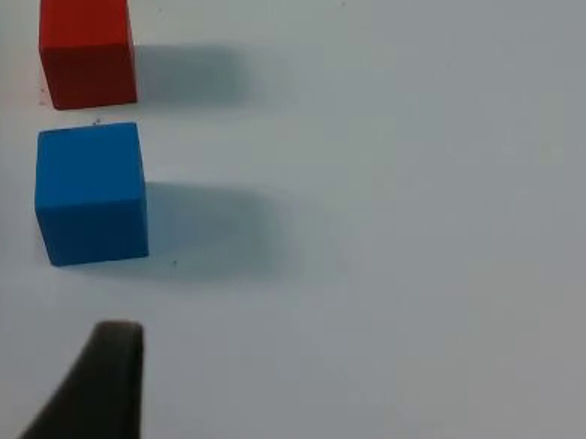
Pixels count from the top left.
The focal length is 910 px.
Q: Before I do anything, I need to know how wide the blue cube is.
A: about 4.9cm
